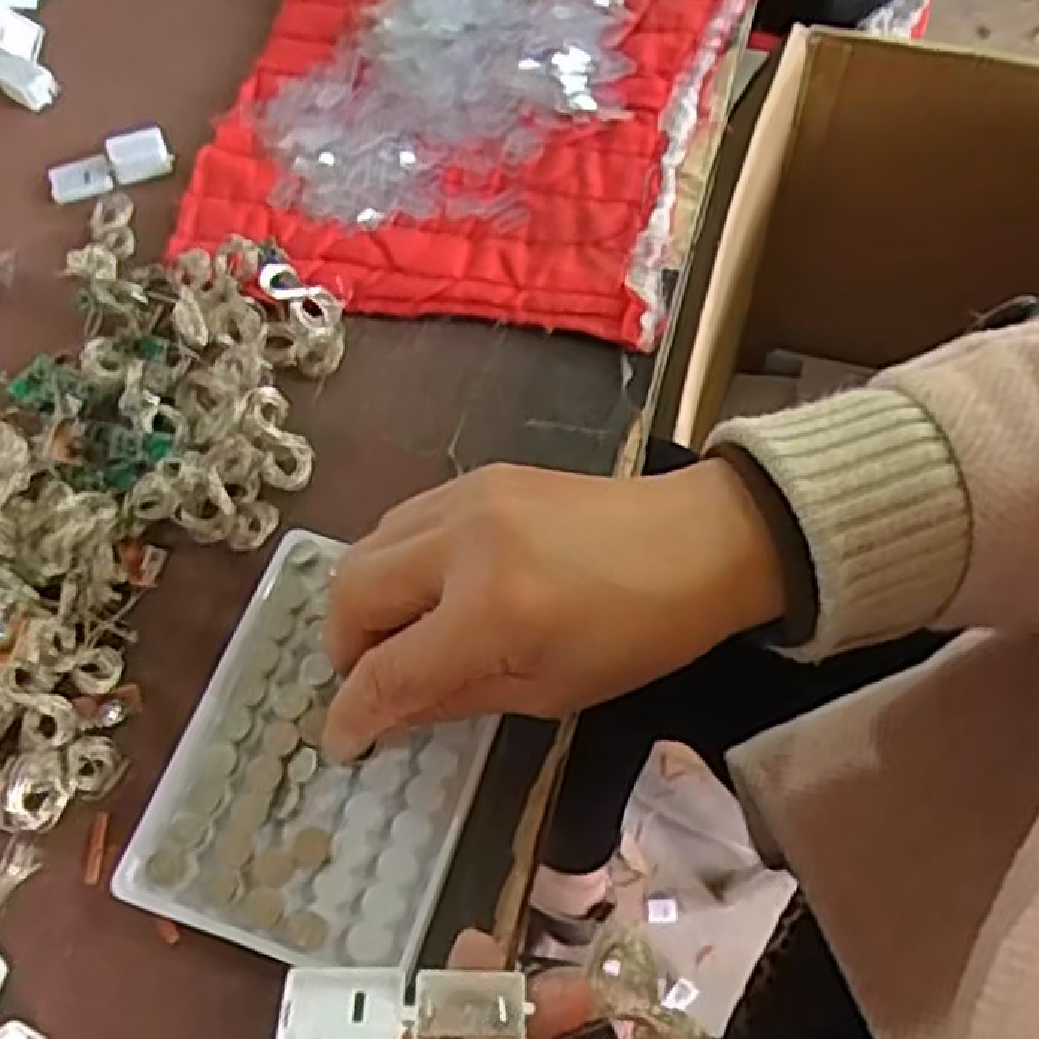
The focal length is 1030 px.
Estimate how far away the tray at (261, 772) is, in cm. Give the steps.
Opposite edges: (342, 542), (157, 916)
Physical size ≈ 13.4 cm
Apparent size = √((342 − 157)² + (916 − 542)²) = 417 px
Depth = focal length × physical size / apparent size = 1030 × 13.4 / 417 = 33.1 cm
